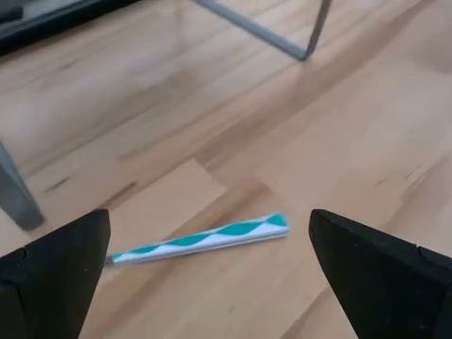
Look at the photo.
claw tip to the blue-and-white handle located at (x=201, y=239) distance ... 4.0 inches
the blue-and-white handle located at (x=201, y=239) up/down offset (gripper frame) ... down by 2.3 inches
